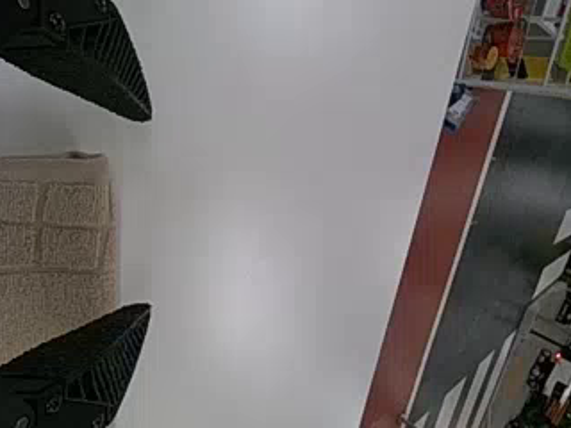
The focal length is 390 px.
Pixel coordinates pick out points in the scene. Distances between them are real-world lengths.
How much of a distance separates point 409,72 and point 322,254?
0.21 metres

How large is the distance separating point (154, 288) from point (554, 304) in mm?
8420

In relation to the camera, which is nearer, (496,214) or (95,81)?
(95,81)

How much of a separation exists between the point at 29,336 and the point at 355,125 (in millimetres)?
302

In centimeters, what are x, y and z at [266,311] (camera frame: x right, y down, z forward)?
(-1.8, 9.4, 37.3)

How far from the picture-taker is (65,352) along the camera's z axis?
15.8cm

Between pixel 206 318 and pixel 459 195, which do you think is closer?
pixel 206 318

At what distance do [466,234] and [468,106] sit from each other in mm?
1423

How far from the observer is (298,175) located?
0.34m

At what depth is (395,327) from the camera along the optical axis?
9.043 feet

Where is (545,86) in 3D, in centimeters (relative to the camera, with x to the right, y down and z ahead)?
(81.8, -40.2, 117.1)

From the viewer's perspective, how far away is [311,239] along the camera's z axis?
15.09 inches

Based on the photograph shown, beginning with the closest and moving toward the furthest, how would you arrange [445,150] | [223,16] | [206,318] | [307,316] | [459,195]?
1. [223,16]
2. [206,318]
3. [307,316]
4. [445,150]
5. [459,195]

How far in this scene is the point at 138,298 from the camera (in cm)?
27.6

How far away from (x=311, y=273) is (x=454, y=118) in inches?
73.64

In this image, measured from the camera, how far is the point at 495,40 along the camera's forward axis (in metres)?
1.31

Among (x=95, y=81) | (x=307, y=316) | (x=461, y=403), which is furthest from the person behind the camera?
(x=461, y=403)

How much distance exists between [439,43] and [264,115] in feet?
0.82

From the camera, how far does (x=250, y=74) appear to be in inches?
10.81

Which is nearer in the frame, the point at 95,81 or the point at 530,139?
the point at 95,81

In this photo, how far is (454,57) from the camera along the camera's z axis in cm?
44.8

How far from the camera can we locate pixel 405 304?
2.75 metres

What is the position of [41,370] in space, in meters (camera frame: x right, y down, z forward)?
(-0.088, 0.057, 0.143)
